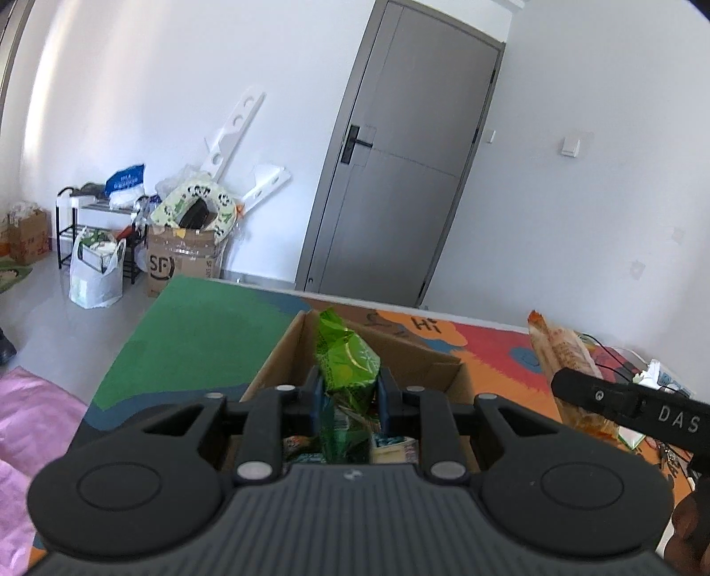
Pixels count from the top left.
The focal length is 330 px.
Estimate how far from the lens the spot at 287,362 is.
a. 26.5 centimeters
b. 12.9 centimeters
a. 26.5 centimeters
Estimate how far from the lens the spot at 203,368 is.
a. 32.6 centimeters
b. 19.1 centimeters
a. 32.6 centimeters
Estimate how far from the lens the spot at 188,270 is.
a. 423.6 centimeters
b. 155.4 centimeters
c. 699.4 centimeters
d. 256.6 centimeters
b. 155.4 centimeters
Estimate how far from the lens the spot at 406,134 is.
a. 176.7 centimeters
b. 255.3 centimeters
a. 176.7 centimeters
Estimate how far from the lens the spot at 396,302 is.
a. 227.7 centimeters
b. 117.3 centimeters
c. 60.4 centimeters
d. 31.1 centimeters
a. 227.7 centimeters
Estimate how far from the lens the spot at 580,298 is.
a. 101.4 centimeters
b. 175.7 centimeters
a. 101.4 centimeters
